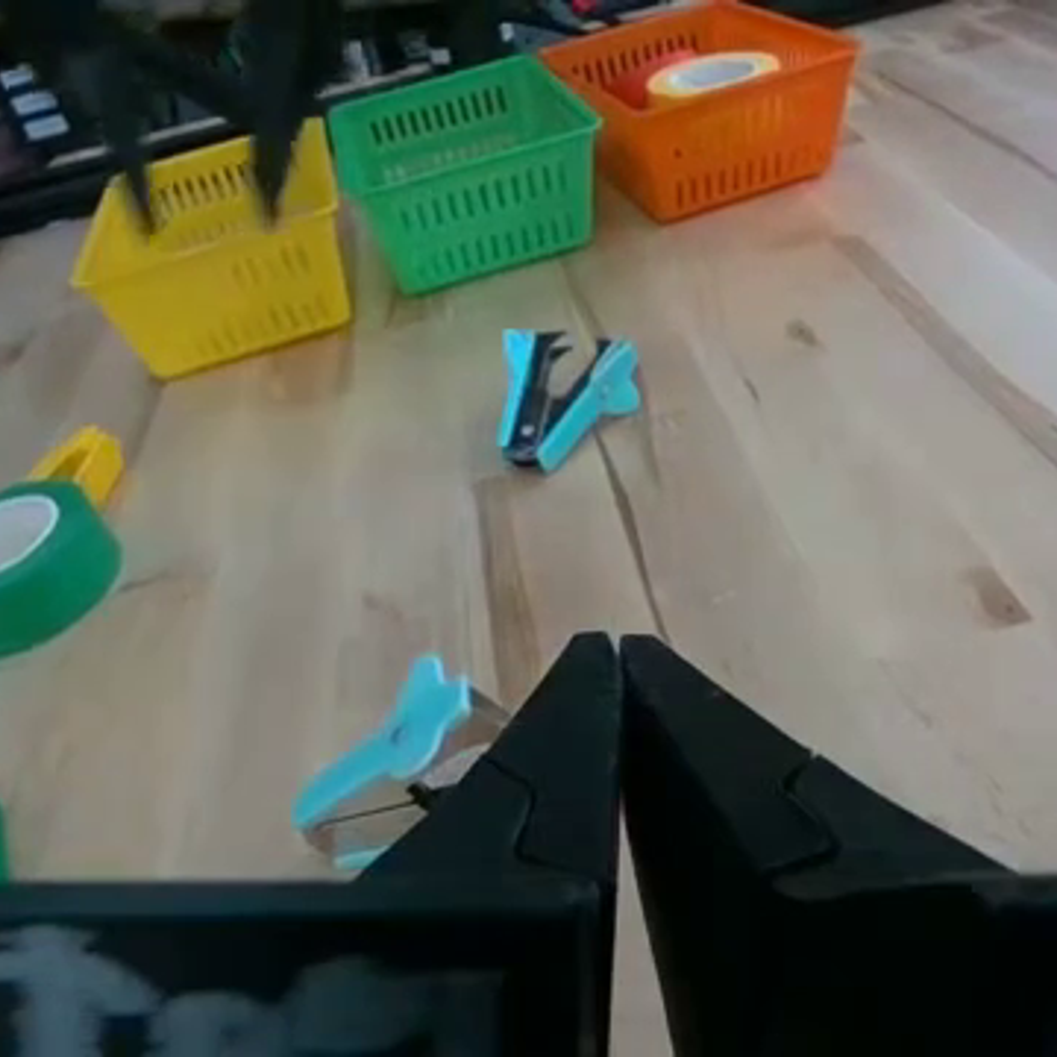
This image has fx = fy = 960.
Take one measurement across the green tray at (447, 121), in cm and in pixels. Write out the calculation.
Physical span ≈ 10.0 cm
Edges: (360, 205), (594, 138)
Apparent span = √((594 - 360)² + (205 - 138)²) = 243 px
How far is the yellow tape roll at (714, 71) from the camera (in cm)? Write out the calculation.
Physical span ≈ 5.6 cm
Edges: (650, 89), (769, 55)
Apparent span = √((769 - 650)² + (89 - 55)²) = 124 px
Depth = focal length × physical span / apparent span = 960 × 5.6 / 124 = 43.4 cm
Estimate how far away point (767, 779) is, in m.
0.072
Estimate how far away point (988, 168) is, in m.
0.418
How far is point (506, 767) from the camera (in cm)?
7.4
